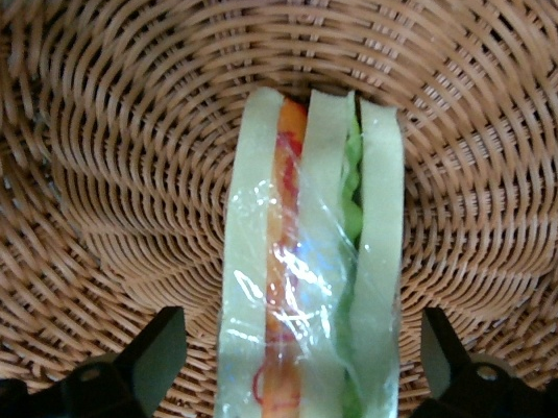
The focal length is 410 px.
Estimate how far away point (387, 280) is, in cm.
11.2
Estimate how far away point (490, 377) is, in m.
0.10
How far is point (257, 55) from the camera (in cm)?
13.1
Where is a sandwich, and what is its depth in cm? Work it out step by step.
Position in the image: (314, 272)
Edge pixels: (224, 257), (401, 264)
Size in pixels = √((401 − 224)² + (264 − 257)²) = 177 px
Actual size ≈ 4.8 cm
Depth = focal length × actual size ÷ size in pixels = 410 × 4.8 ÷ 177 = 11.1 cm
